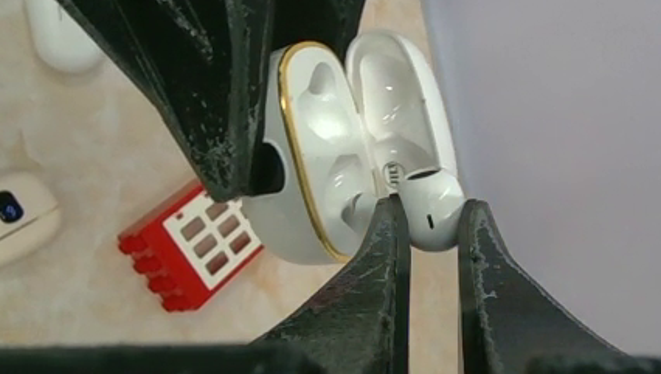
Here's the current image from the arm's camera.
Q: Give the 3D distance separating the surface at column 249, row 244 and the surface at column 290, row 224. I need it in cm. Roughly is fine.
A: Roughly 33 cm.
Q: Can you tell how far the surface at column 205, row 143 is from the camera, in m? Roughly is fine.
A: Roughly 0.16 m.
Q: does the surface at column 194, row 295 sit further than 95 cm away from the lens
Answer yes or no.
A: No.
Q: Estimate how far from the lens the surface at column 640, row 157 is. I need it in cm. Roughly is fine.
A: Roughly 58 cm.
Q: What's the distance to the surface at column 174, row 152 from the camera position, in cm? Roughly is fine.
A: Roughly 50 cm.
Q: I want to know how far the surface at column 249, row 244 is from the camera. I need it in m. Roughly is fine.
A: Roughly 0.49 m.
